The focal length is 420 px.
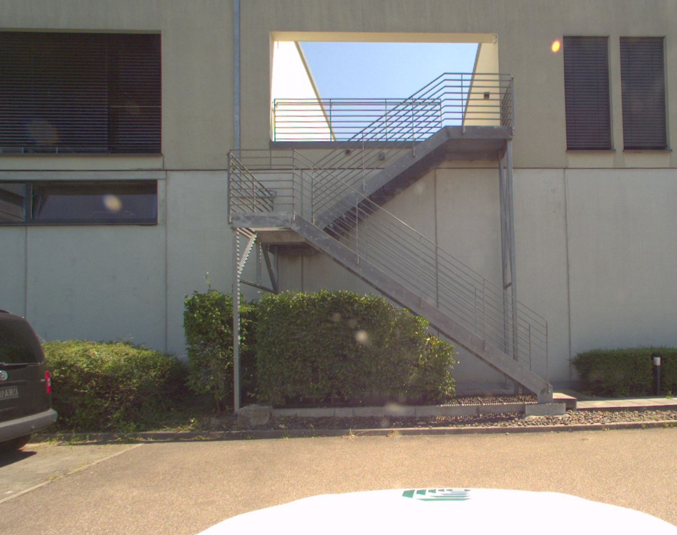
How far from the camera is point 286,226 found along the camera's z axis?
7341 millimetres

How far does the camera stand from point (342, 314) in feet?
22.5

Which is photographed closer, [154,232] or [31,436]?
[31,436]

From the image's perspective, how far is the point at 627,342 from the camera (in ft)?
26.3

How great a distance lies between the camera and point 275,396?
22.9 feet

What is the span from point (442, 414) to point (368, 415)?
120cm

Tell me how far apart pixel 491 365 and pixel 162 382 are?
5.69 metres

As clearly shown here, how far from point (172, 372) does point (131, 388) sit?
96 cm

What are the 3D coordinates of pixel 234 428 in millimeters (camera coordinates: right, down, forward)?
(-1507, 2411, 6590)

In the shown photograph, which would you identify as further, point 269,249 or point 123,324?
point 123,324

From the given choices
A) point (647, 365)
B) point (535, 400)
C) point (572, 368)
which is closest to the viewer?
point (535, 400)

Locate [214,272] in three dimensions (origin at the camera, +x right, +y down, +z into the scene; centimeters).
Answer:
(-250, 16, 989)

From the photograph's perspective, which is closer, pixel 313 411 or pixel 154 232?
pixel 313 411

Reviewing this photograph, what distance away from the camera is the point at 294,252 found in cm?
960

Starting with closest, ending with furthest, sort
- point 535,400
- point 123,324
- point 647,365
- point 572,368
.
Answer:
point 535,400 → point 647,365 → point 572,368 → point 123,324

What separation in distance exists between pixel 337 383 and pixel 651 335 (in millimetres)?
6899

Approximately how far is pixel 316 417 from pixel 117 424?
290cm

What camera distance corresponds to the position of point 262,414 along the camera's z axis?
675 cm

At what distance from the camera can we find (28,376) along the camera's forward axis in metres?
6.05

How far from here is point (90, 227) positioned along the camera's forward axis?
10.5m

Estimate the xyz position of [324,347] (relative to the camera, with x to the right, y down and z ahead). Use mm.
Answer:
(-177, 1279, 6922)

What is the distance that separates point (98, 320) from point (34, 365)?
13.8 feet

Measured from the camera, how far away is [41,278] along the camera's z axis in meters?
10.5
